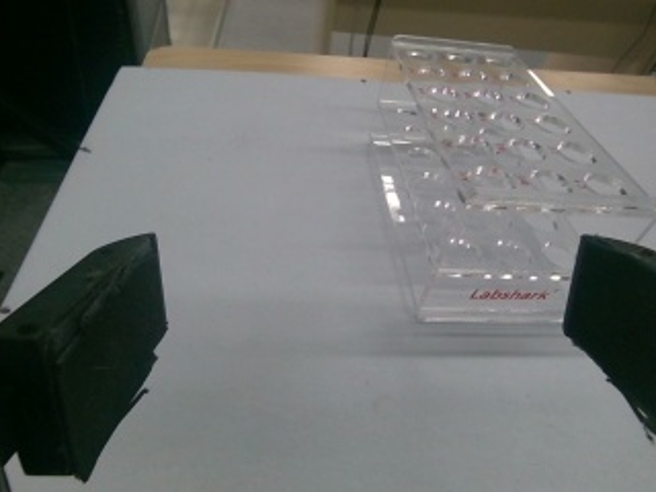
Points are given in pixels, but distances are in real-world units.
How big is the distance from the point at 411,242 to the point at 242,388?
122 mm

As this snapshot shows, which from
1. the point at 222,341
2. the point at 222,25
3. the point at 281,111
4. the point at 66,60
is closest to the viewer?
the point at 222,341

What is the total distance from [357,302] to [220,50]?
1.158 ft

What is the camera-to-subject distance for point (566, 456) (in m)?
0.170

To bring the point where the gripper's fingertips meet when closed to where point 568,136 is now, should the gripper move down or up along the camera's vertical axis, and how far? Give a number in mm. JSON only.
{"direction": "up", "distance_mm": 52}

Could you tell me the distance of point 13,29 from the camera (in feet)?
3.469

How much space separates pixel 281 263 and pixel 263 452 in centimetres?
9.3

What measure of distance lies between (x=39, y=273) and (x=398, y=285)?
170 millimetres

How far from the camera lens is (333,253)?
233 millimetres

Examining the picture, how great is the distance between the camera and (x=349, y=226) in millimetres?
250

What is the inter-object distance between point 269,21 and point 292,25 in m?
0.130

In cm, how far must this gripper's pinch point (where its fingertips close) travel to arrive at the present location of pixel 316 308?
9.9

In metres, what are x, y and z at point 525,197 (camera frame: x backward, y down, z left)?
(-0.167, -0.018, -0.073)

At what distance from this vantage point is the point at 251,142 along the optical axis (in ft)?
0.983

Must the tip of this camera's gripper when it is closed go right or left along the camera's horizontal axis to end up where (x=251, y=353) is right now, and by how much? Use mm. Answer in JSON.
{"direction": "left", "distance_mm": 39}

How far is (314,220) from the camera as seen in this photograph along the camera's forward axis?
25.0cm

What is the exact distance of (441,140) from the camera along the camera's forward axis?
0.193 meters

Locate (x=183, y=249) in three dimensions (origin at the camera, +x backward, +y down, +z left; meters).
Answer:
(-0.223, 0.002, 0.073)

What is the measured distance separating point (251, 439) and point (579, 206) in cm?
14.8

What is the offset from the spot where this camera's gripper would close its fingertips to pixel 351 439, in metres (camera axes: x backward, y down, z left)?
(-0.052, 0.070, -0.001)

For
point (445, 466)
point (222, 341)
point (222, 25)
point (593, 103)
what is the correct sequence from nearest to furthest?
point (445, 466)
point (222, 341)
point (593, 103)
point (222, 25)

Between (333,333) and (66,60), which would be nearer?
(333,333)

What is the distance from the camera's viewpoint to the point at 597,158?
19.2 cm

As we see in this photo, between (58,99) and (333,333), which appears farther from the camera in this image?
(58,99)

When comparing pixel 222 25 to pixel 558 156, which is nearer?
pixel 558 156

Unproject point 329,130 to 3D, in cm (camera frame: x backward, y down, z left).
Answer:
(-32.4, -8.4, -0.1)

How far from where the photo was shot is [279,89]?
0.360 metres
